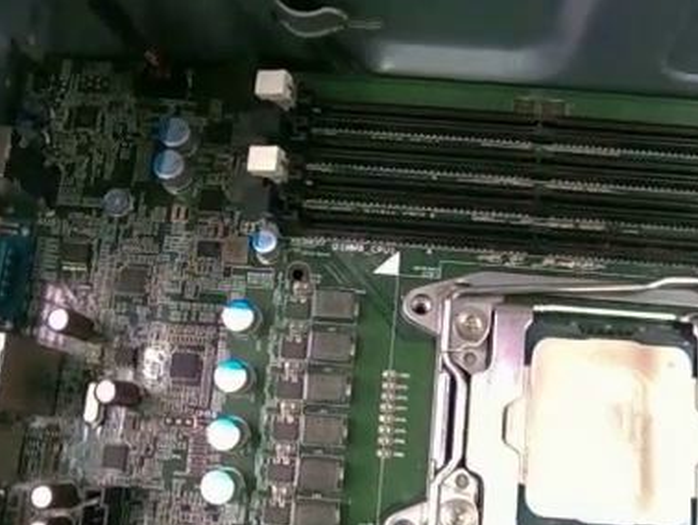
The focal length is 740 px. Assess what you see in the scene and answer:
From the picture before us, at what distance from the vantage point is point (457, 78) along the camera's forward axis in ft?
0.670

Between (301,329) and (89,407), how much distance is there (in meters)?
0.055

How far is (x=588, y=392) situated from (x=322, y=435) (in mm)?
64

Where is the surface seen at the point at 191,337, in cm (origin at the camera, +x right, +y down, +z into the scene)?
(-4.0, 1.9, 18.8)

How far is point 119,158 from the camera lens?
20.2 cm

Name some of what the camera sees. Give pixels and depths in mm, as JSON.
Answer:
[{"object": "thin silvery windowed cpu cover", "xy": [492, 422], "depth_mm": 172}, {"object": "green motherboard", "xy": [342, 328], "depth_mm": 185}]

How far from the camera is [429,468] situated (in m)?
0.174

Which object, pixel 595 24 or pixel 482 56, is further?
pixel 482 56

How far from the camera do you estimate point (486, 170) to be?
7.51 inches

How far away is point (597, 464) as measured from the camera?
16.6 cm

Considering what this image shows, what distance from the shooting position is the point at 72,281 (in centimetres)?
19.4

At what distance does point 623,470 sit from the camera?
6.49 inches

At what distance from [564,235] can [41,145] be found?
14.0 cm

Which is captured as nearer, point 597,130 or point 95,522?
point 95,522

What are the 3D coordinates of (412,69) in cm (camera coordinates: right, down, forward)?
(1.8, -5.2, 20.3)

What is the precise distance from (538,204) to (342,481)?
0.086 m

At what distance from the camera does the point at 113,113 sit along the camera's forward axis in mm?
205
